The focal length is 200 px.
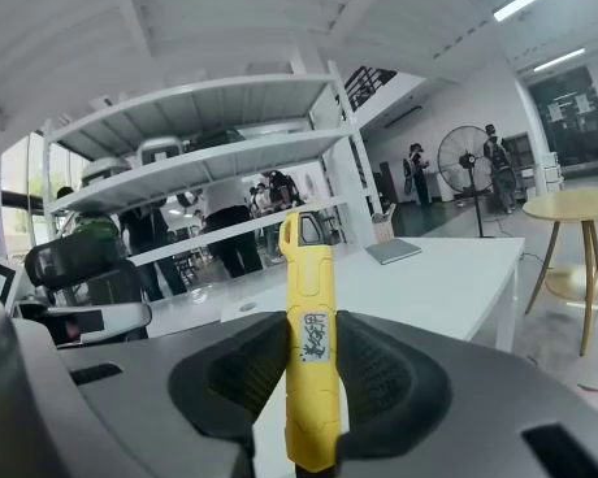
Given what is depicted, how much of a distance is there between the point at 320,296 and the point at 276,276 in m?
1.333

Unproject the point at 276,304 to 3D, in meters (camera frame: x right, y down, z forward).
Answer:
(-0.072, 0.206, 0.609)

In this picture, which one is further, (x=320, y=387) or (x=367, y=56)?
(x=367, y=56)

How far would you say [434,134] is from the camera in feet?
11.670

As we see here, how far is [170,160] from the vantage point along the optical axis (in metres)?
0.870

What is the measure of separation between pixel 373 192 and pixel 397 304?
3.213 feet

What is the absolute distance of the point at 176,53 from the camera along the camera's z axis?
125.5cm

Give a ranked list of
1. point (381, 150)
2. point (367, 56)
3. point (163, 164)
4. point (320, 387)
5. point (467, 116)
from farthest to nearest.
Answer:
point (381, 150) → point (467, 116) → point (367, 56) → point (163, 164) → point (320, 387)

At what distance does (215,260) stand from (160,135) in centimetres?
120.1

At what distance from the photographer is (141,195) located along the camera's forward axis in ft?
3.959

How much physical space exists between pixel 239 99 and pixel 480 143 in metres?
2.610

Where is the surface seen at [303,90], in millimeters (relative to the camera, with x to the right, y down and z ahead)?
(19, -1097, 1218)

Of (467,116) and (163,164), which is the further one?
(467,116)

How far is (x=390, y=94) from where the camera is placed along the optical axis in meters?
3.249

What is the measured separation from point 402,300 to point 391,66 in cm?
326.2

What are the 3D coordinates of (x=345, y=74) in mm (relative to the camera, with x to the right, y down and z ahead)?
(1088, -4018, 3782)

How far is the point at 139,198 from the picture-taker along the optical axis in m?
1.259

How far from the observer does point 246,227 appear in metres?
1.010

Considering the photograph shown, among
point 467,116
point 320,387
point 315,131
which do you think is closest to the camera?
point 320,387

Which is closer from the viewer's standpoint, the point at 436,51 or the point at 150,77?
the point at 150,77

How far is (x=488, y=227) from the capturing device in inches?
88.23

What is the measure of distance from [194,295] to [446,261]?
1588 mm

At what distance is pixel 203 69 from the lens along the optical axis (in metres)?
1.457
